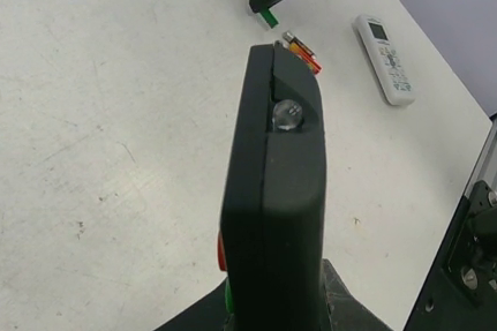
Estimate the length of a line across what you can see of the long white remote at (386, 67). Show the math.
True size: about 13.2 cm
Edges: (363, 15), (404, 105)
Size in the image = sqrt((404 - 363)^2 + (105 - 15)^2) = 99 px
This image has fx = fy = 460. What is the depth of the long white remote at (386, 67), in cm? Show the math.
Depth = focal length * true size / size in the image = 460 * 13.2 / 99 = 61.3 cm
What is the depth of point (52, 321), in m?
0.267
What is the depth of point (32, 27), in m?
0.327
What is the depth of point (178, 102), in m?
0.382
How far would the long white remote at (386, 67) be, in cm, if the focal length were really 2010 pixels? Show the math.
Depth = focal length * true size / size in the image = 2010 * 13.2 / 99 = 268.0 cm
